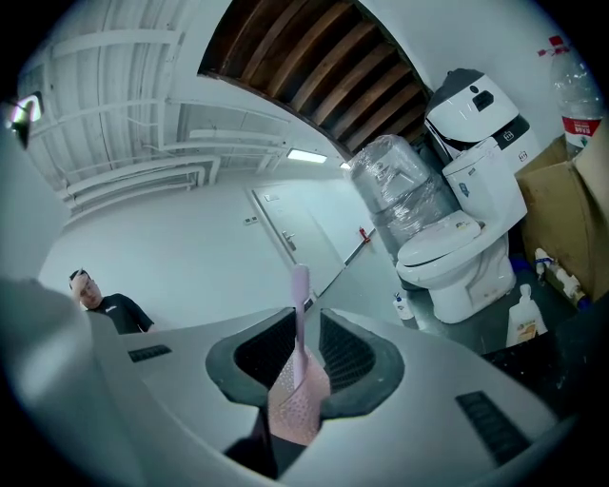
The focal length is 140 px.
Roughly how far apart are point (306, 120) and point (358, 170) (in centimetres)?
89.2

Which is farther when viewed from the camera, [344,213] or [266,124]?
[344,213]

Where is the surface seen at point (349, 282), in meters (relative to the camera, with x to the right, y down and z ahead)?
(0.810, 0.766, 2.525)

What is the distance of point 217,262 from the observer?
4.866 feet

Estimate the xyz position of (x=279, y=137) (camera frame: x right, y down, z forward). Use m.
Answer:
(-0.391, -1.532, 1.848)

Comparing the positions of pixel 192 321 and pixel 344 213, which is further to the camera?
pixel 344 213

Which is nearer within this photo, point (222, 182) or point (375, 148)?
point (375, 148)

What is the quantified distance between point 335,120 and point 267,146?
1033 mm

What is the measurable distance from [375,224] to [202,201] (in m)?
2.046

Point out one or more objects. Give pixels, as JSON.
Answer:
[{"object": "toothbrush", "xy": [299, 323]}]

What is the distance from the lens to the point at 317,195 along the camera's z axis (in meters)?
3.168

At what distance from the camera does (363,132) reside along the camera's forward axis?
1.409 metres

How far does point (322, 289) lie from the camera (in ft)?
7.030

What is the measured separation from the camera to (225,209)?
1.800 meters

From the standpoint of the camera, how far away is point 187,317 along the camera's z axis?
107.0 cm

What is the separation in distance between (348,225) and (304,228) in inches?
54.14

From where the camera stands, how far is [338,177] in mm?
4306

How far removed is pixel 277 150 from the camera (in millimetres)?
2069
